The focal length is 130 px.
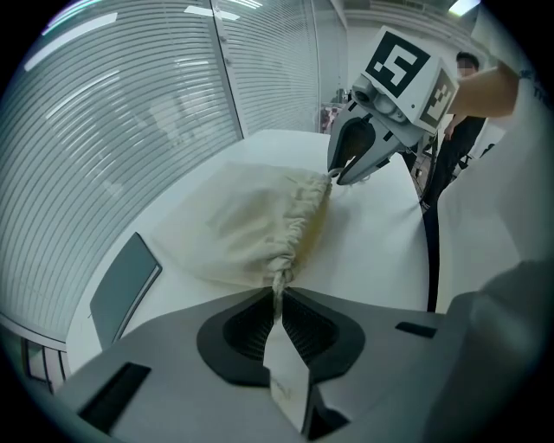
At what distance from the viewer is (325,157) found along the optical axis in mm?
306

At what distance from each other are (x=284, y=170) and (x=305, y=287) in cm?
22.0

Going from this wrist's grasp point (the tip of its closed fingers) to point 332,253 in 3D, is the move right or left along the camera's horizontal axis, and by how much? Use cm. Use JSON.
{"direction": "right", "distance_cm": 6.3}

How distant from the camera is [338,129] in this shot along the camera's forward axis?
0.501 feet

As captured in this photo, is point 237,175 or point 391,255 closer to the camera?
point 391,255

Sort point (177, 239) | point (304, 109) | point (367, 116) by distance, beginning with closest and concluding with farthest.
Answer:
1. point (367, 116)
2. point (177, 239)
3. point (304, 109)

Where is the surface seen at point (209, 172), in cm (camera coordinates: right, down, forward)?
(-18.4, -13.9, 32.6)

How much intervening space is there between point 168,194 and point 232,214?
0.828 feet

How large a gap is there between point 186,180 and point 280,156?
27.7cm

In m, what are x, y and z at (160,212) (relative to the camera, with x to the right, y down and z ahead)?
(-0.271, -0.024, 0.248)

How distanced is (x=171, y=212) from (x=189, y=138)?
26.3 centimetres

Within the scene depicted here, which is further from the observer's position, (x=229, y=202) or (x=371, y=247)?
(x=229, y=202)

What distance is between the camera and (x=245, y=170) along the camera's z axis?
0.287 meters

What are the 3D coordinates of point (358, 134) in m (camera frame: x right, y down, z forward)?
(0.120, -0.127, 0.148)

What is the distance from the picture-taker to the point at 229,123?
41.7cm

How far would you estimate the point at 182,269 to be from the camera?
157 millimetres

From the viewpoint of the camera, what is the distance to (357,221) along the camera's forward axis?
0.574 ft

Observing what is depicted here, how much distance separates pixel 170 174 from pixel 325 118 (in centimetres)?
160.6

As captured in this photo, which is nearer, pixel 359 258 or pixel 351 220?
pixel 359 258

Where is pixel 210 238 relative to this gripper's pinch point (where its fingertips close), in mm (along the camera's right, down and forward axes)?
(-104, -30, 72)

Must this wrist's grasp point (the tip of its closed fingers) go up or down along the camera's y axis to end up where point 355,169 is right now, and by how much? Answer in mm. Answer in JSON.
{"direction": "up", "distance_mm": 124}

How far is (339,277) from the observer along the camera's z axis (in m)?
0.132

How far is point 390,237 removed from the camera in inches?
5.93

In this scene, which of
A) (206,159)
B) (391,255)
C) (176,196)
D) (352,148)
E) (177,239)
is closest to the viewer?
(391,255)

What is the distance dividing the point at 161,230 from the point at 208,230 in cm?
12.2

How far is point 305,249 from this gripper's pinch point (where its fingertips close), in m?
0.059

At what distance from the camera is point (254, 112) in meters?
0.474
